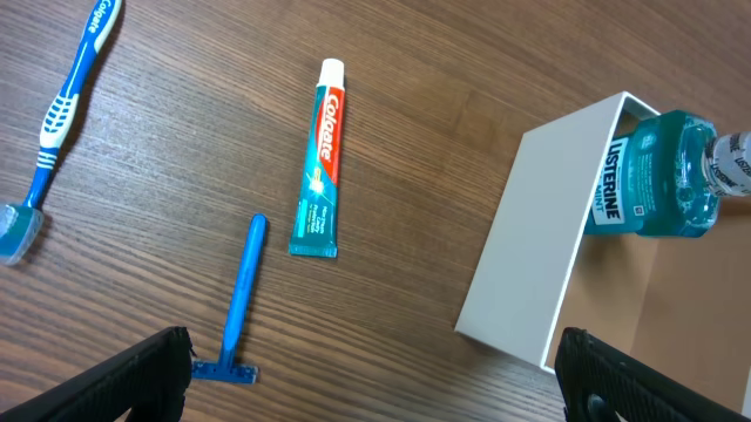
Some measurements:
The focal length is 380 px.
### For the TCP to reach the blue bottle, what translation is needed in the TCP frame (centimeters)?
16.7 centimeters right; 0.2 centimeters up; 13.0 centimeters forward.

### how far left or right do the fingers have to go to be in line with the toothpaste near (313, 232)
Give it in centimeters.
4.3 centimeters left.

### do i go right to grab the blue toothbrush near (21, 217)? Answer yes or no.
No.

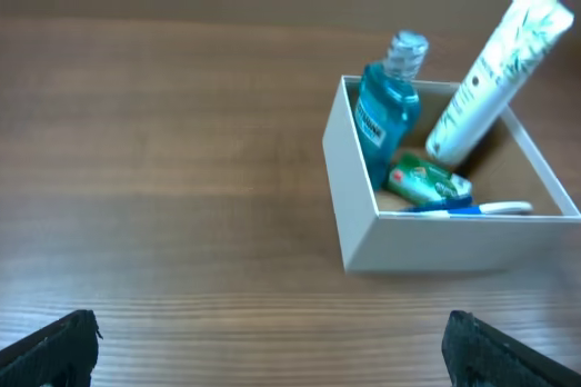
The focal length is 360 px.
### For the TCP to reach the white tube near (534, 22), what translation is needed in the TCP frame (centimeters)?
22.7 centimeters right; 7.5 centimeters up; 27.5 centimeters forward.

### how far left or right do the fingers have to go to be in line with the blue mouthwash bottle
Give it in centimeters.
10.8 centimeters right.

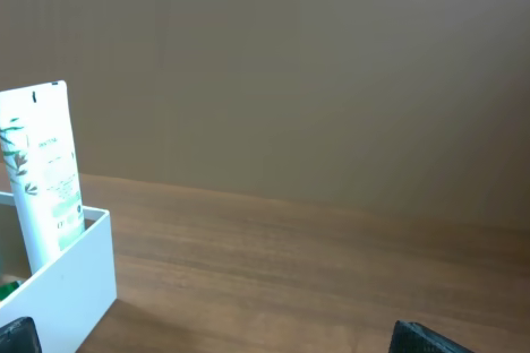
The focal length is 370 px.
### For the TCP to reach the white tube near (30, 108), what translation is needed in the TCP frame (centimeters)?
13.7 centimeters left; 2.5 centimeters up; 18.8 centimeters forward.

